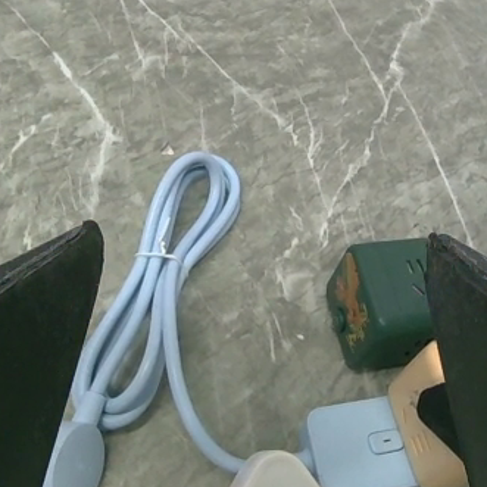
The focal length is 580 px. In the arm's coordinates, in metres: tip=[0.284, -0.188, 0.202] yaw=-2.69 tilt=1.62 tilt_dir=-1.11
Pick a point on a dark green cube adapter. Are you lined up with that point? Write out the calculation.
Dark green cube adapter: at (377, 302)
Where the gripper would land if lowered straight down: (189, 457)
Gap right in the image ~ 0.084 m
Gap up in the image ~ 0.066 m
Image right, in the arm's axes = (cos(yaw), sin(yaw)) = (cos(-2.69), sin(-2.69)) = (-0.900, -0.436)
Image up, in the arm's axes = (-sin(yaw), cos(yaw)) = (0.436, -0.900)
Move = gap right * image right + gap up * image up = 0.084 * (-0.900, -0.436) + 0.066 * (0.436, -0.900) = (-0.047, -0.096) m
New position = tip + move = (0.284, -0.188) + (-0.047, -0.096) = (0.237, -0.284) m
Length of the move = sqrt((-0.047)**2 + (-0.096)**2) = 0.107 m
Lined up (within 0.02 m)? 0.107 >= 0.02, so no
